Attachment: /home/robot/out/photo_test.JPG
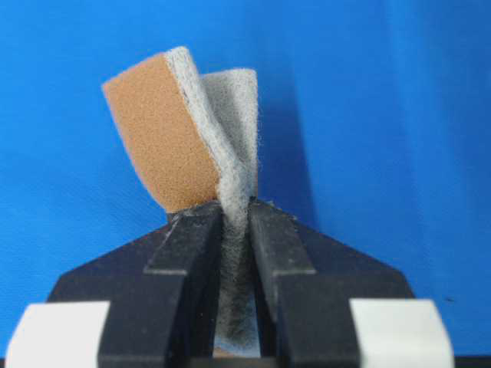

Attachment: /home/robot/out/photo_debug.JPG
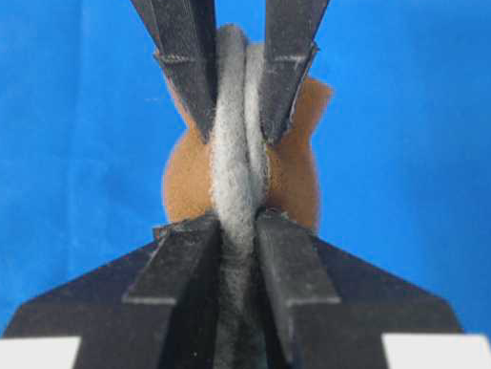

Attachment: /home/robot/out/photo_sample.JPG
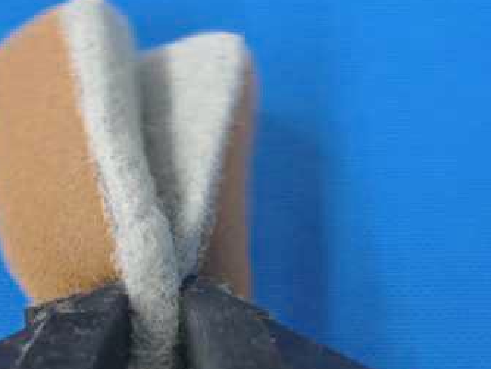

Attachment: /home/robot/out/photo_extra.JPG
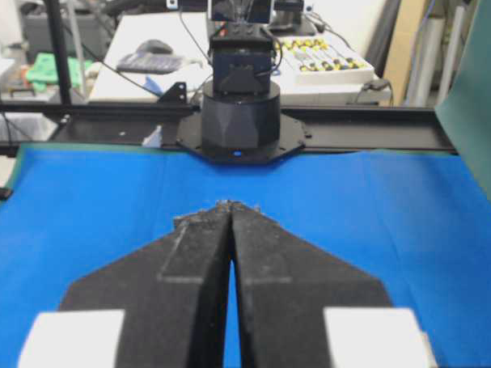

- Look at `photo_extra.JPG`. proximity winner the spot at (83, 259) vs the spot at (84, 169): The spot at (83, 259).
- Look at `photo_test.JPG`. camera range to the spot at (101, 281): 3.2 inches.
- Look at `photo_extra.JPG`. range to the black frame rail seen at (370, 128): 36.7 inches.
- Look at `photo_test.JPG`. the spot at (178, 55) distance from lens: 6.2 inches.
